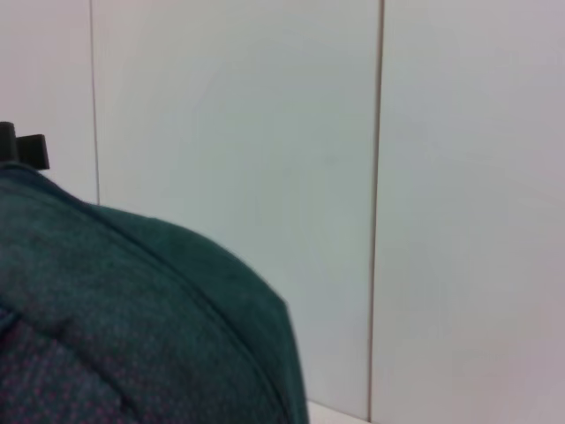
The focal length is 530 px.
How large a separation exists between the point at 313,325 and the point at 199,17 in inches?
11.13

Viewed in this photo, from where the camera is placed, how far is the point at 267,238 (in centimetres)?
45.2

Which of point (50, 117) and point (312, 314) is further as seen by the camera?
point (50, 117)

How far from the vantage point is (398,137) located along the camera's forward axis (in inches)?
14.54

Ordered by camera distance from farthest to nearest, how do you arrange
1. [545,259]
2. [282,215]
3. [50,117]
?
1. [50,117]
2. [282,215]
3. [545,259]

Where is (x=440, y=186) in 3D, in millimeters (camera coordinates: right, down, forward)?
(101, -17, 355)

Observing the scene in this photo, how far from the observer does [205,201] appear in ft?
1.609

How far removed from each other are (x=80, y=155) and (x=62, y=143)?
0.120 feet

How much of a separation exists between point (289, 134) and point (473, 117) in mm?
148

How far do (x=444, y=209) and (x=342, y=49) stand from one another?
14.0cm

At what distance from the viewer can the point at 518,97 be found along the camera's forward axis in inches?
12.69

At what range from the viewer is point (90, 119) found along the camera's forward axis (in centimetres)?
57.5

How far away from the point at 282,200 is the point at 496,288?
7.05 inches

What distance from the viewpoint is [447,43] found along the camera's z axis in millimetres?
344

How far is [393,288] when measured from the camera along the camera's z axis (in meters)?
0.382

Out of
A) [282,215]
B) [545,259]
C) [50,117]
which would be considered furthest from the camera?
[50,117]

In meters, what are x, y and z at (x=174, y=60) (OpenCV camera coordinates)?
(-0.105, -0.141, 0.495)

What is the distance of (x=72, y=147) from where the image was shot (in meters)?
0.598

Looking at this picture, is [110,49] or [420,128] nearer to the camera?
[420,128]

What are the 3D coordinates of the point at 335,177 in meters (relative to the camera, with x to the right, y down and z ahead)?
(0.036, -0.027, 0.407)

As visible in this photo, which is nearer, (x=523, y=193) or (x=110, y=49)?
(x=523, y=193)

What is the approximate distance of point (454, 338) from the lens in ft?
1.179

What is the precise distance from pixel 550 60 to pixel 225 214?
0.280 metres
